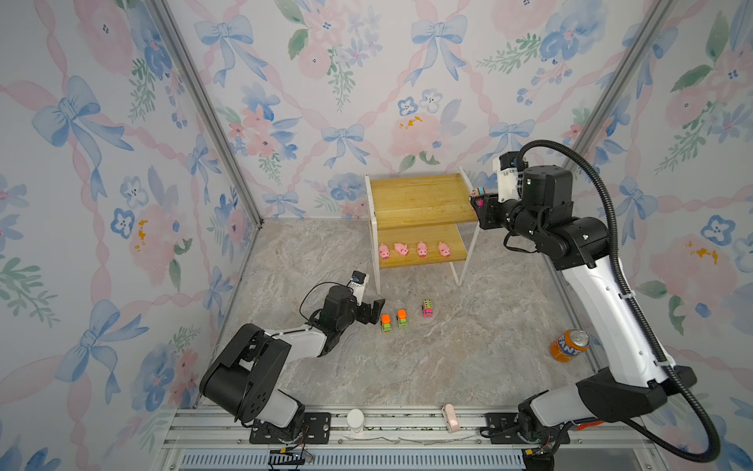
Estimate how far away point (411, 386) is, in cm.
82.1
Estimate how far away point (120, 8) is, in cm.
61.0
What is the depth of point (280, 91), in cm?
86.9
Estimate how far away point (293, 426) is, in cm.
65.9
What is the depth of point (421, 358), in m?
0.874
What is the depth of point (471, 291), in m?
1.017
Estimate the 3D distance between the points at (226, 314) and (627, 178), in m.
1.306
